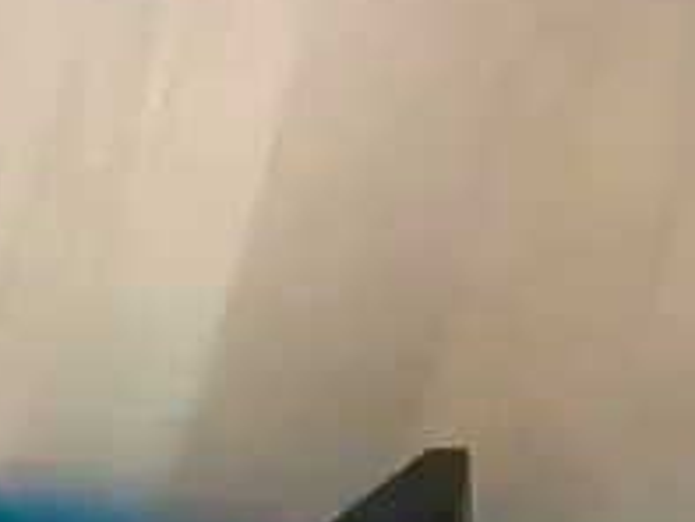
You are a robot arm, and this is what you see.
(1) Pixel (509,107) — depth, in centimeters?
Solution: 26.9cm
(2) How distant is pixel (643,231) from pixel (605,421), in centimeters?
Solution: 4.6cm
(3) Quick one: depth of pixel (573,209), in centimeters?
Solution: 26.7cm
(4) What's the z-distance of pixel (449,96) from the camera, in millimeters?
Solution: 269mm
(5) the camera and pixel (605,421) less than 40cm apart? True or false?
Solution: true
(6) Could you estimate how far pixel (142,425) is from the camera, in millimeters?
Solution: 262mm
